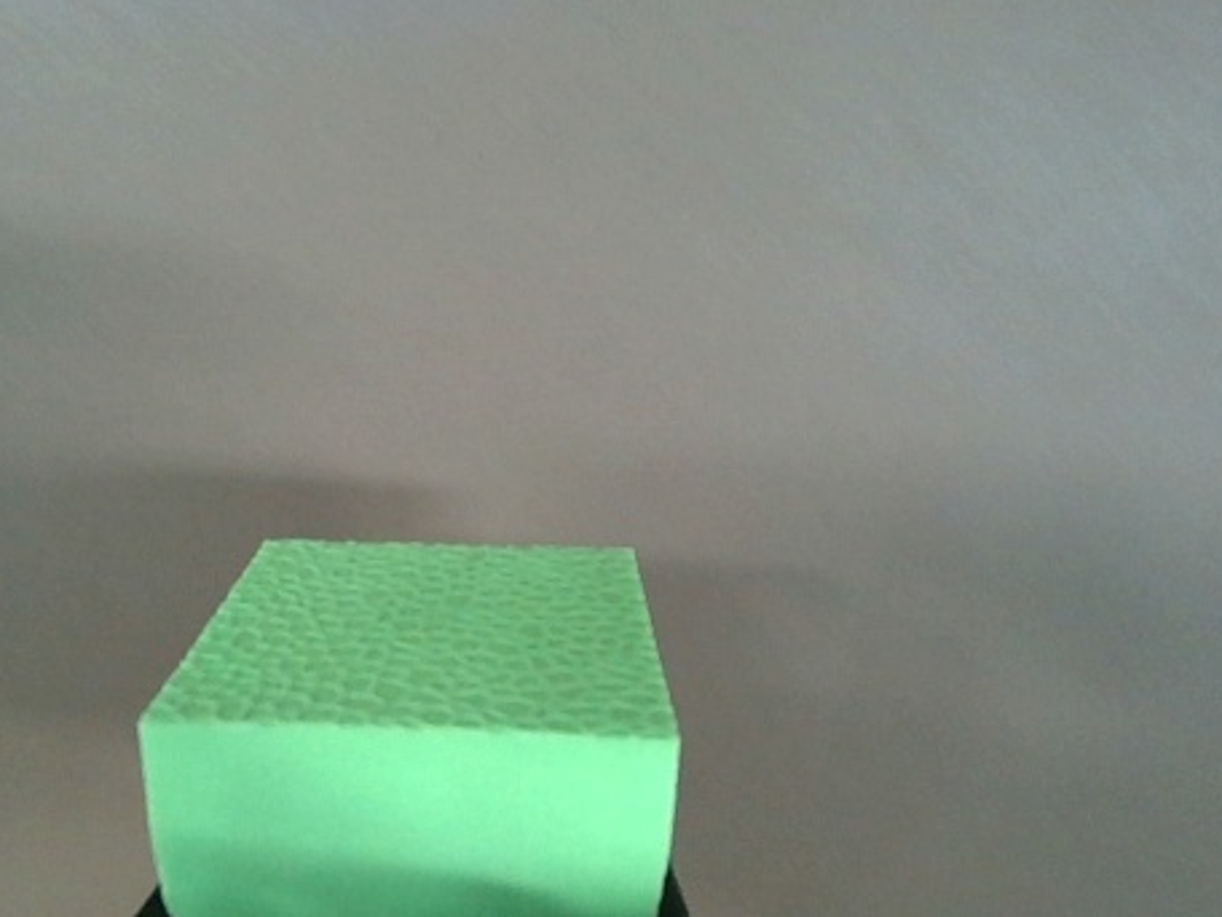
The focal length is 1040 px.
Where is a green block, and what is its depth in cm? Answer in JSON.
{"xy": [411, 744], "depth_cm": 11.4}
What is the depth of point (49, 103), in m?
0.222
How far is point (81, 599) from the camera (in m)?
0.253
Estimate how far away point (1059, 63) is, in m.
0.218
